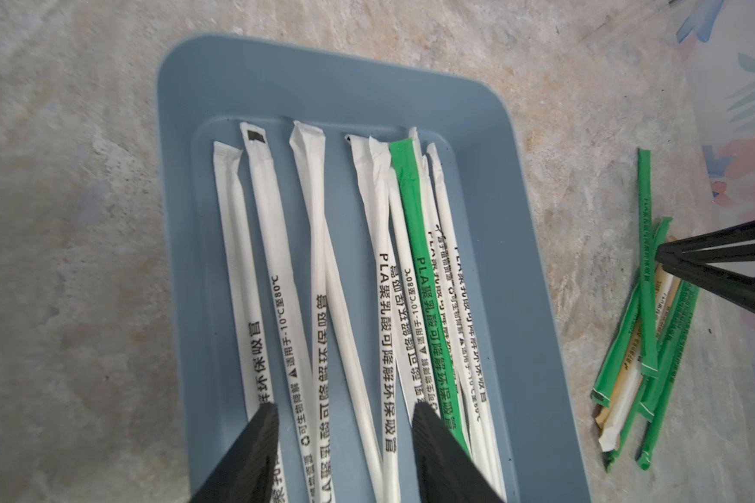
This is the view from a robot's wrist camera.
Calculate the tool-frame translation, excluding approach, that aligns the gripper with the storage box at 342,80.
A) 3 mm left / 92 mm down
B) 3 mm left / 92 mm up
B
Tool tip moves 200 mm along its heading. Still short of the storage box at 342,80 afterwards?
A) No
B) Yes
A
